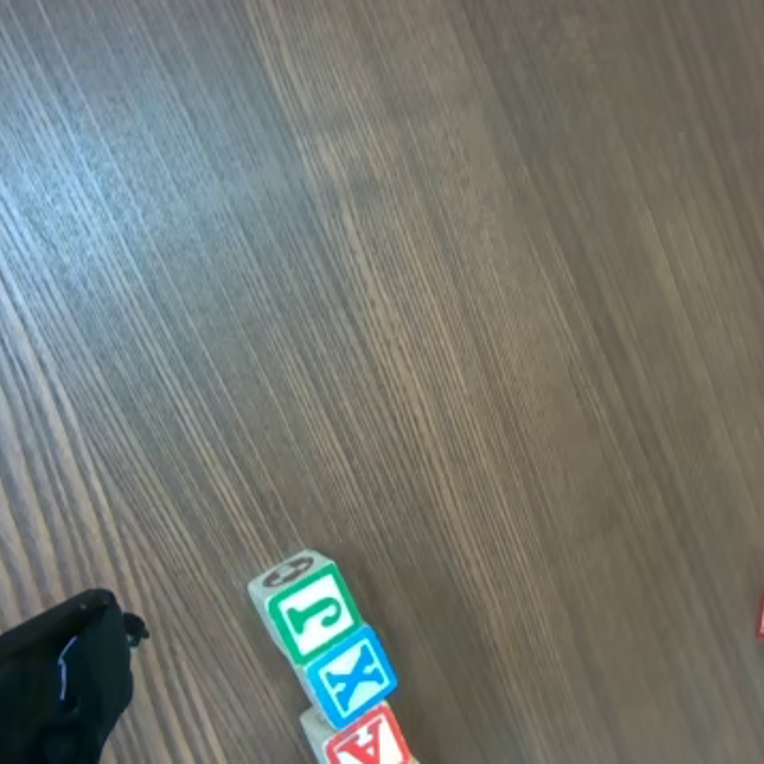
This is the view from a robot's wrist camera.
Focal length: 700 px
Not the length, the width: how wide is the green-faced cube at (301, 596)?
[A] 1.3 in
[B] 1.9 in
[C] 2.9 in
[D] 0.8 in
[A]
Give the depth of the green-faced cube at (301, 596) relative to the camera.
[A] 48.6 in
[B] 106.4 in
[C] 10.1 in
[D] 22.2 in
[C]
